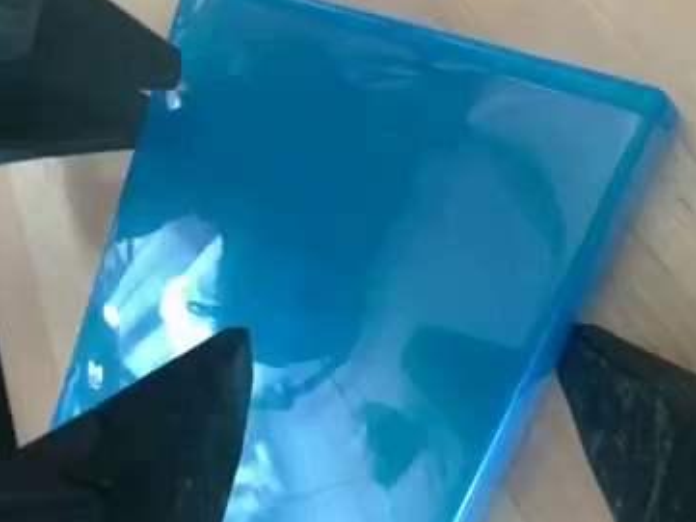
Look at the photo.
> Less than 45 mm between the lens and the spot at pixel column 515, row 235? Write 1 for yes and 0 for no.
0
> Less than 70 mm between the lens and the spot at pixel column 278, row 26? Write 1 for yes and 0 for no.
0
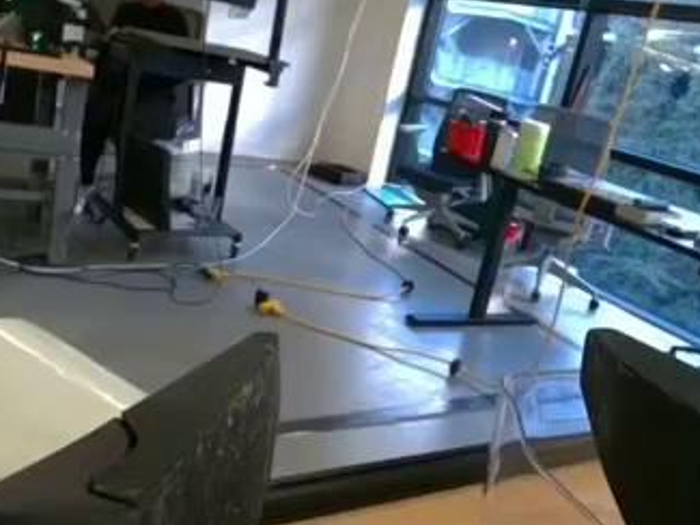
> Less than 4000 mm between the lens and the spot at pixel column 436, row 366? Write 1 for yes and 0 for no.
1
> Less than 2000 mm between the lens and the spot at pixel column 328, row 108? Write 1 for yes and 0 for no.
0
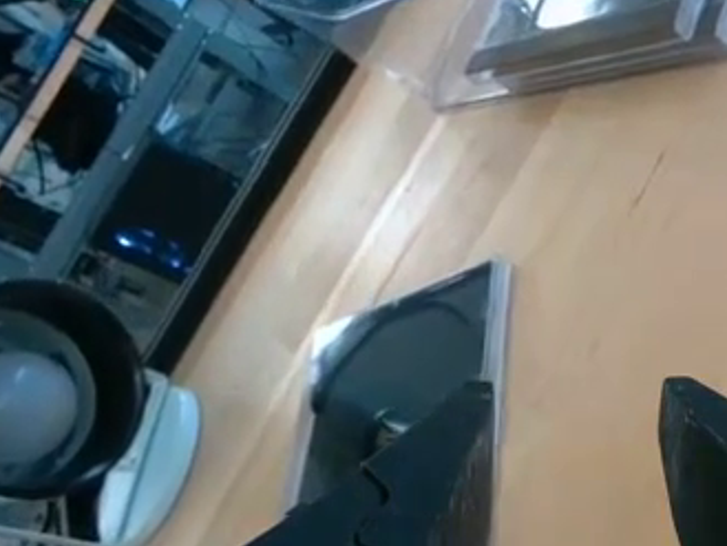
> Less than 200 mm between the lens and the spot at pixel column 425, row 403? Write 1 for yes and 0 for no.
0
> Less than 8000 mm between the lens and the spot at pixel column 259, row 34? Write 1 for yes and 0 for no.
1
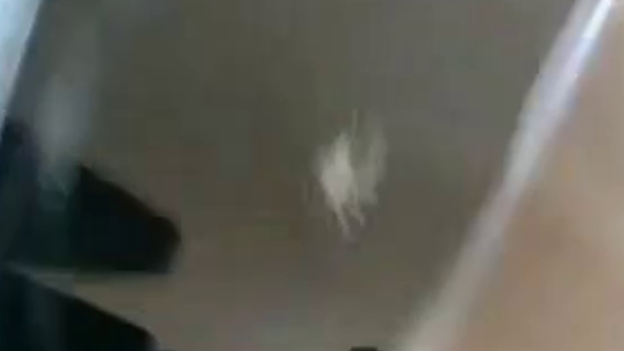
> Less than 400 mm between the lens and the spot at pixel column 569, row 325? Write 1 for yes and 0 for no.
1
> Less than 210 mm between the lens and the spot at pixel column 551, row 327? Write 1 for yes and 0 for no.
1
